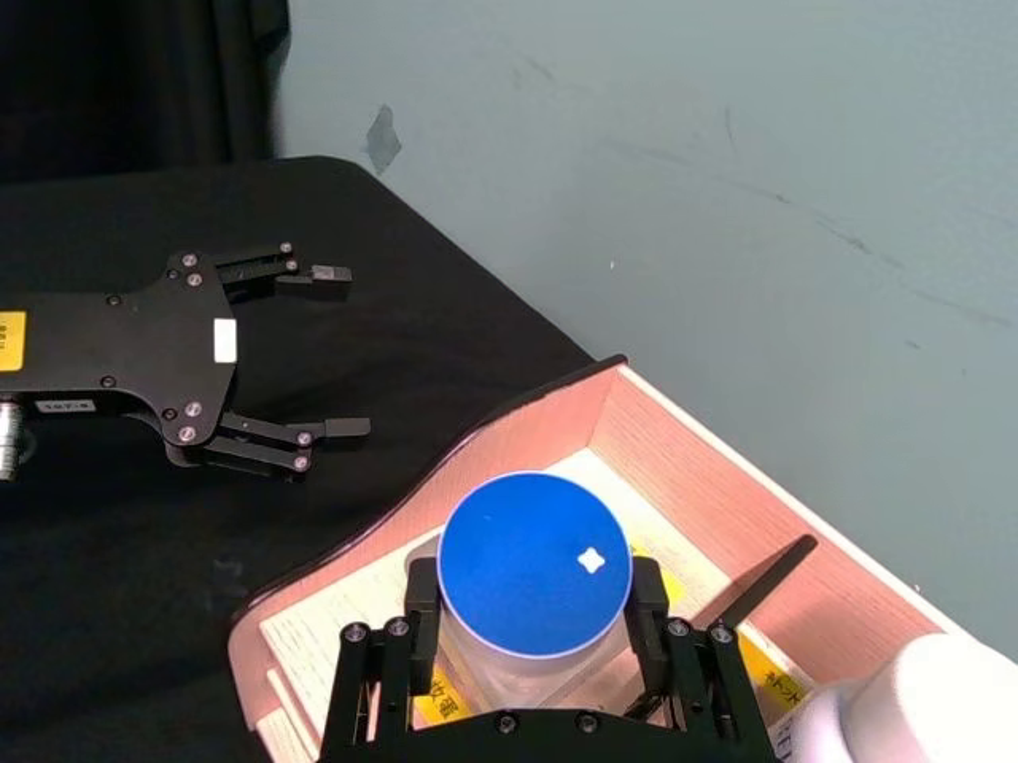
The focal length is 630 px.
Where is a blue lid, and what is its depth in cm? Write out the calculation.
Pixel: (535, 563)
Edge pixels: (466, 498), (601, 633)
Size in pixels = sqrt((601 - 466)**2 + (633 - 498)**2) = 191 px
Physical size ~ 4.5 cm
Distance = focal length * physical size / size in pixels = 630 * 4.5 / 191 = 14.8 cm
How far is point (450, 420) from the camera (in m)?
0.441
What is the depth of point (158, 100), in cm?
78.1
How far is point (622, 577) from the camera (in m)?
0.149
